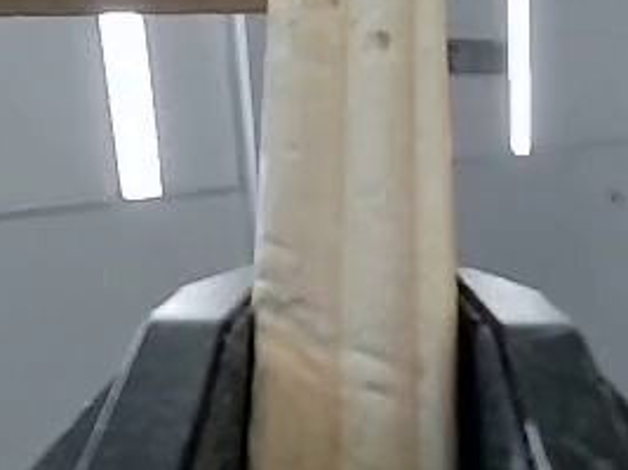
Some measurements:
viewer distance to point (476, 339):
7.3 cm
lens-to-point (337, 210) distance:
8.1 cm
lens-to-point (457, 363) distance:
7.5 cm
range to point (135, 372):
6.8 cm
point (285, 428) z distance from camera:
7.2 cm
